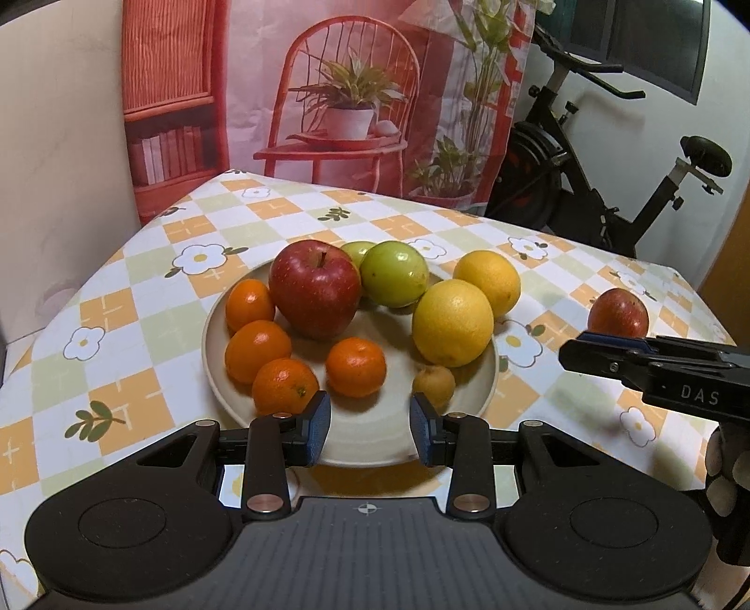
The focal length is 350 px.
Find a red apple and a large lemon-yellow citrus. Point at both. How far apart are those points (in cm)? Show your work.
Red apple: at (313, 278), depth ≈ 21.3 cm
Large lemon-yellow citrus: at (451, 320), depth ≈ 21.2 cm
Gap across the image ≈ 8.8 cm
Depth gap = 21.3 − 21.2 = 0.1 cm
Total distance = √(gap across the image² + depth gap²) = √(8.8² + 0.1²) = 8.8 cm
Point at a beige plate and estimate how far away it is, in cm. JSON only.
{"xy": [368, 433], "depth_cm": 19.6}
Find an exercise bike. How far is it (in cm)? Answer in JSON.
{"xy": [529, 195], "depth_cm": 126.4}
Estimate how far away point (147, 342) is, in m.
0.226
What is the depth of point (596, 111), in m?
1.079
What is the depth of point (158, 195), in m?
0.610
